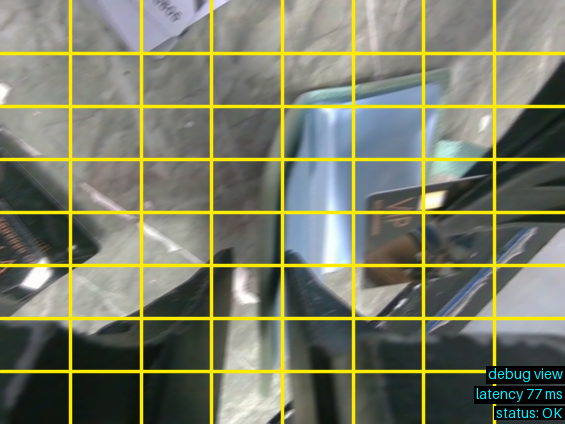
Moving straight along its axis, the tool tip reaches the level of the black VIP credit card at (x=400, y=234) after 1.7 centimeters.
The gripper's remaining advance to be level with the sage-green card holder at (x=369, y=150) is 6.1 centimeters.
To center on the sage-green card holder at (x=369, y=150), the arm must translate right.
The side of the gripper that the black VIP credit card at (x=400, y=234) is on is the right.
